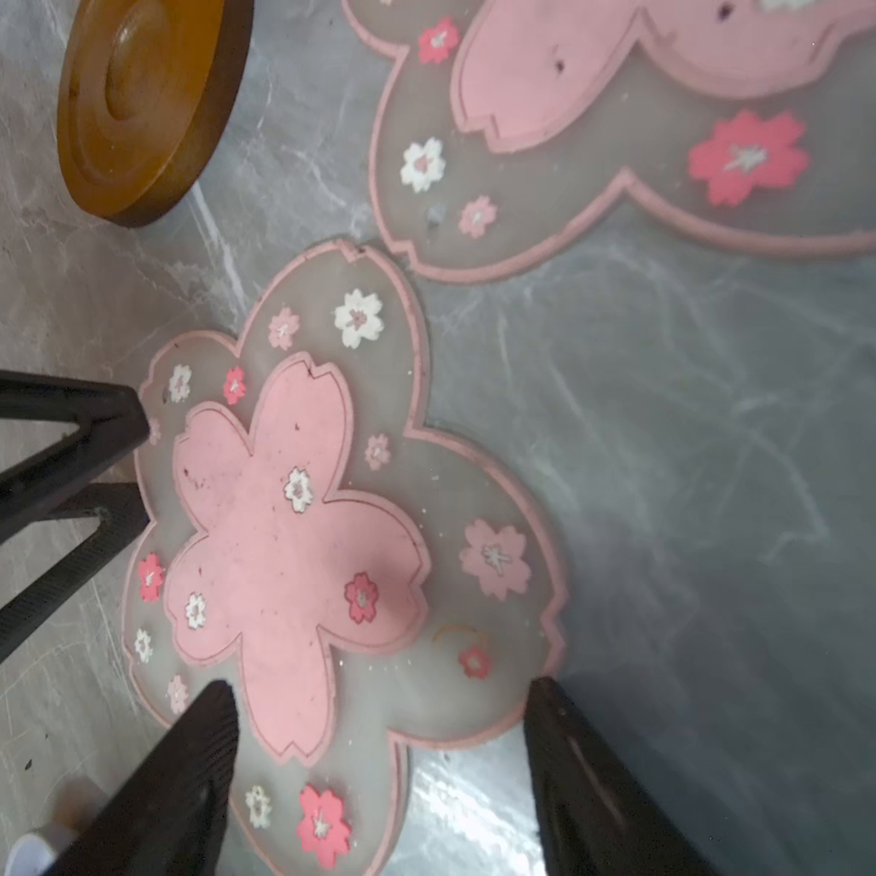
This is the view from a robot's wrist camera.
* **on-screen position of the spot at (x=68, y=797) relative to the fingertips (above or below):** Below.
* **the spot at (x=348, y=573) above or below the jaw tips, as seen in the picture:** Above.
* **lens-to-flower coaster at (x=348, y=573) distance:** 5 inches.
